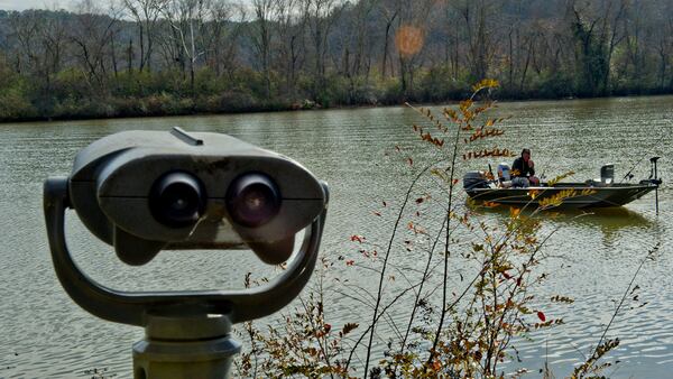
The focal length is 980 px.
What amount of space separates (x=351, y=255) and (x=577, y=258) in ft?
11.7

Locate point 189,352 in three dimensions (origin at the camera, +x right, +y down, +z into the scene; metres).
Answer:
(-0.29, 0.32, 1.91)

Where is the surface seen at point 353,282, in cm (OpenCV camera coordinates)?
(24, 129, 1363)

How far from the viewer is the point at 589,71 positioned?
77.0 meters

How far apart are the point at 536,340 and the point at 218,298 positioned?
8864 mm

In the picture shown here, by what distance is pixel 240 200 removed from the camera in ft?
5.99

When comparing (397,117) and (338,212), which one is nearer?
(338,212)

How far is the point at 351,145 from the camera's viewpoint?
38.9m

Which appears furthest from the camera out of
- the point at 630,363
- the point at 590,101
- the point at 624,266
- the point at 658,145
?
the point at 590,101

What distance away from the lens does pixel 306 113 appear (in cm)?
7056

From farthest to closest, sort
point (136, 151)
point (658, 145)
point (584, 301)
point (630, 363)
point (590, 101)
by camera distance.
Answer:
point (590, 101) > point (658, 145) > point (584, 301) > point (630, 363) > point (136, 151)

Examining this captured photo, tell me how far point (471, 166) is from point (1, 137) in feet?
110

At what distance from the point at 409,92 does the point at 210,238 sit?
250 ft

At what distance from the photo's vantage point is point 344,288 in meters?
13.1

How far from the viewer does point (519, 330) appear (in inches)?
198

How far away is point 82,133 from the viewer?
52.5 metres

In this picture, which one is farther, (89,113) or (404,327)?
(89,113)

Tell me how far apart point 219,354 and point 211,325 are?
61 mm

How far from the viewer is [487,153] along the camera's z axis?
5.30m

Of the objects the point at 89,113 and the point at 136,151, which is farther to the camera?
the point at 89,113

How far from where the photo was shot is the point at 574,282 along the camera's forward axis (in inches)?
529

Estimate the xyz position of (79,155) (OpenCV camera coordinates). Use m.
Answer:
(-0.56, -0.07, 2.11)

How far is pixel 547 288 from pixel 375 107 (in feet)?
212
